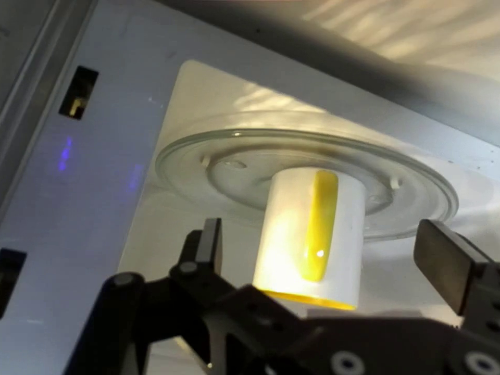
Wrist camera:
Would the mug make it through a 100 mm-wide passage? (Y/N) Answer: Y.
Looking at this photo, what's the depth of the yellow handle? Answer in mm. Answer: ~263 mm.
